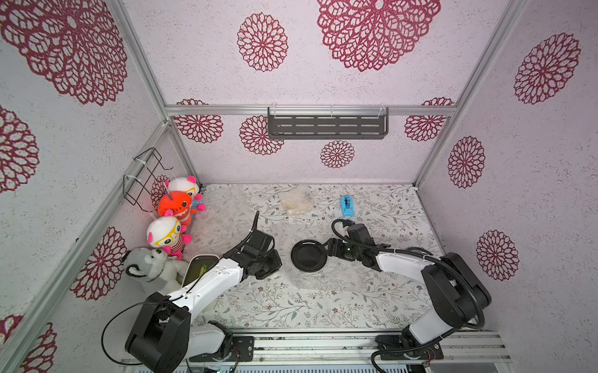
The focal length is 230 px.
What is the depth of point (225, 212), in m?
1.121
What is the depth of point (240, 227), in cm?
107.1
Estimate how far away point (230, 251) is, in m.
0.632
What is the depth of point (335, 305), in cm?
85.0
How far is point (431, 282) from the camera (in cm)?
48.5
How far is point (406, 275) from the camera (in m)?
0.590
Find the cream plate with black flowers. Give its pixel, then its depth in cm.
(296, 200), 111.7 cm
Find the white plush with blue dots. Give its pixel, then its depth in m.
(188, 185), 0.959 m
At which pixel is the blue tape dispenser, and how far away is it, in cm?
(347, 202), 110.6 cm
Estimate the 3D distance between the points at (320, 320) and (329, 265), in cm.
21.1
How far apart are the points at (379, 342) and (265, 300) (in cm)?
40.9
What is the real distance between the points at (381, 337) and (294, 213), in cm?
58.8
